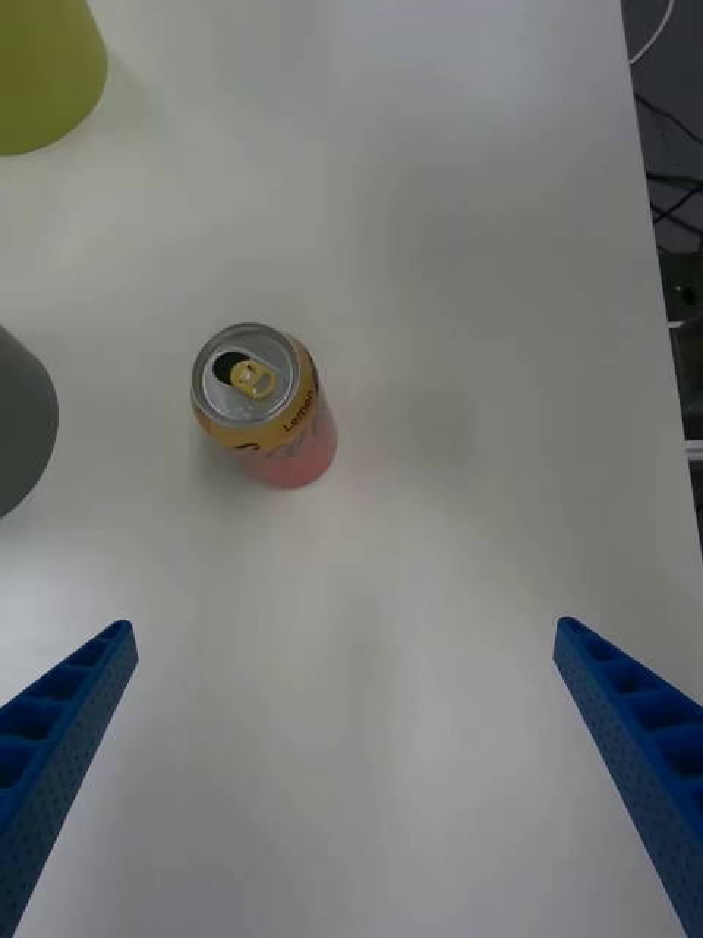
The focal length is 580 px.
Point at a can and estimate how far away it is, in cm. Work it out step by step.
Position in the image: (270, 402)
Edges: (203, 427), (321, 387)
Apparent size = √((321 − 203)² + (427 − 387)²) = 125 px
Physical size ≈ 6.1 cm
Distance from the camera = focal length × physical size / apparent size = 580 × 6.1 / 125 = 28.3 cm
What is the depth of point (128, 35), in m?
0.49
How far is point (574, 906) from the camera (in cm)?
31.7
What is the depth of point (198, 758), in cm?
35.2
